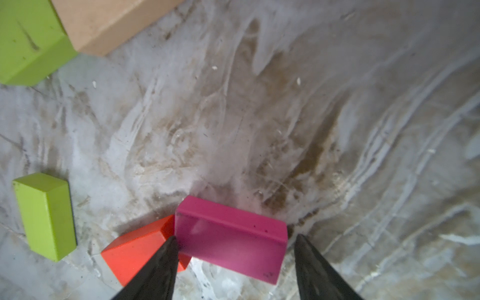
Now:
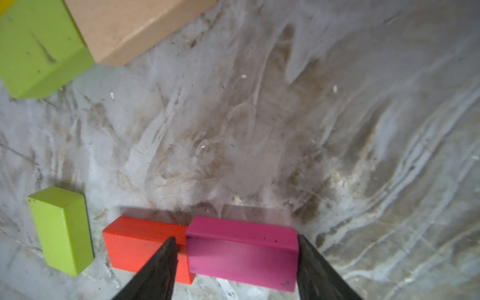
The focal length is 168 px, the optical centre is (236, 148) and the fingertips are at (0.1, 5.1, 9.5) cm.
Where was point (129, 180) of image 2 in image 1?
[109, 167]
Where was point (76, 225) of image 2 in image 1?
[58, 210]
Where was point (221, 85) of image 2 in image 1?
[194, 76]
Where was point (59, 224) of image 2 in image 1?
[42, 208]
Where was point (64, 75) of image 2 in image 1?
[49, 63]
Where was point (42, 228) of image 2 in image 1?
[25, 212]
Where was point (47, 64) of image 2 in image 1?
[31, 51]
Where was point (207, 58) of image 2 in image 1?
[180, 50]
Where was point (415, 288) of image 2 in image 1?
[381, 282]
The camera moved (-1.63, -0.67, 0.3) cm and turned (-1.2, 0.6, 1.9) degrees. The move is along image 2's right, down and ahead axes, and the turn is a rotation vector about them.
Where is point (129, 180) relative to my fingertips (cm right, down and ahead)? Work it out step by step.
In image 1: (109, 167)
Lens distortion: small
Corrected for the turn = (109, 167) rotated by (1.2, -0.6, -1.9) degrees = (107, 168)
Disparity in x = 107 - 129 = -22 px
Pixels from centre = 107 - 236 = -129 px
Depth = (focal length · move right - pixels from centre · move ahead) / disparity = (168 · (-1.63) - (-129) · 0.3) / (-22) = (-273.84 - (-38.7)) / (-22) = -235.14 / (-22) = 10.7 cm
Right of the camera = (x - centre x) · depth / focal length = (129 - 236) · 10.7 / 168 = -6.8 cm
Down from the camera = (y - centre y) · depth / focal length = (180 - 148) · 10.7 / 168 = 2.0 cm
From the fingertips = (right, down, depth) - fingertips = (-6.8, 2.0, 10.7) - (0.1, 5.1, 9.5) = (-6.9, -3.1, 1.2) cm
Would the fingertips close on that exact spot? no
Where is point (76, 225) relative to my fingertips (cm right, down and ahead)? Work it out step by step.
In image 1: (58, 210)
Lens distortion: small
Corrected for the turn = (58, 210) rotated by (1.2, -0.6, -1.9) degrees = (58, 213)
Disparity in x = 58 - 76 = -18 px
Pixels from centre = 58 - 236 = -178 px
Depth = (focal length · move right - pixels from centre · move ahead) / disparity = (168 · (-1.63) - (-178) · 0.3) / (-18) = (-273.84 - (-53.4)) / (-18) = -220.44 / (-18) = 12.2 cm
Right of the camera ≈ -11.6 cm
Down from the camera ≈ 5.2 cm
From the fingertips = (right, down, depth) - fingertips = (-11.6, 5.2, 12.2) - (0.1, 5.1, 9.5) = (-11.7, 0.1, 2.7) cm
Would the fingertips close on that exact spot? no
